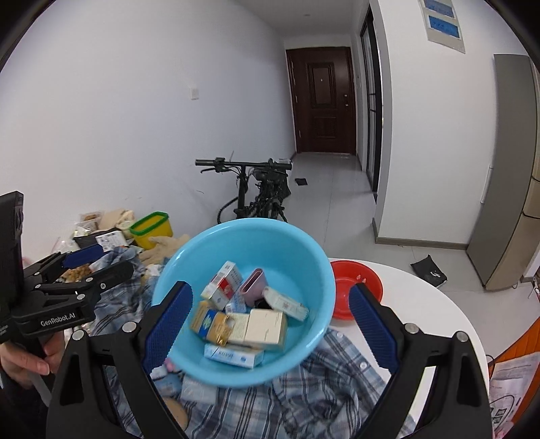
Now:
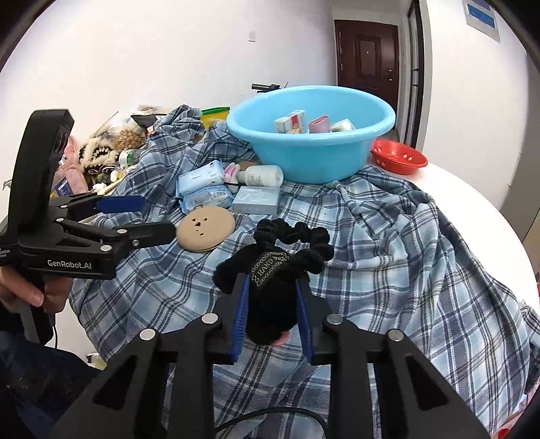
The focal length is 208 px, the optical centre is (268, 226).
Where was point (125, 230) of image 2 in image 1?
moved
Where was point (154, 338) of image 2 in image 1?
on the gripper
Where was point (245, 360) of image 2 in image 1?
out of view
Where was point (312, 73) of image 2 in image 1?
[264, 116]
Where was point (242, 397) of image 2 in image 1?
out of view
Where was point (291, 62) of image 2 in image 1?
[241, 111]
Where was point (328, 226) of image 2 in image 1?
[261, 416]
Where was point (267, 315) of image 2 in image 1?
out of view
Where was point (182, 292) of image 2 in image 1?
out of view
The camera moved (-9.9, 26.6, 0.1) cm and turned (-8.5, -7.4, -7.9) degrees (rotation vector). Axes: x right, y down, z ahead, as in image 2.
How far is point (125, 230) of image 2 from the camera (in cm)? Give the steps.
Match in image 1: it moved, so can't triangulate
Estimated depth ≈ 11.7 cm
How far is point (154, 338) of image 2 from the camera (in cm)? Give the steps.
Match in image 1: it moves with the camera, so can't triangulate
Estimated depth ≈ 5.9 cm
